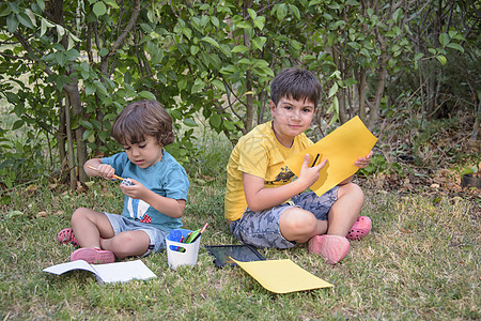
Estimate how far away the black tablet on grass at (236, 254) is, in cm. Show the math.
Edge pixels: (212, 260), (265, 258)
Physical span ~ 25.9 cm
Apparent span = sqrt((265 - 212)**2 + (260 - 258)**2) = 53 px
Focal length ~ 470 px
Distance = focal length * physical span / apparent span = 470 * 25.9 / 53 = 229.7 cm
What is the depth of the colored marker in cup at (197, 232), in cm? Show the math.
Edge pixels: (183, 241), (208, 225)
Physical span ~ 13.2 cm
Apparent span = sqrt((208 - 183)**2 + (241 - 225)**2) = 30 px
Distance = focal length * physical span / apparent span = 470 * 13.2 / 30 = 206.8 cm
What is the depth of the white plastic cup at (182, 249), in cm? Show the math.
Edge pixels: (175, 229), (175, 269)
Physical span ~ 17.7 cm
Apparent span = 269 - 229 = 40 px
Distance = focal length * physical span / apparent span = 470 * 17.7 / 40 = 208.0 cm
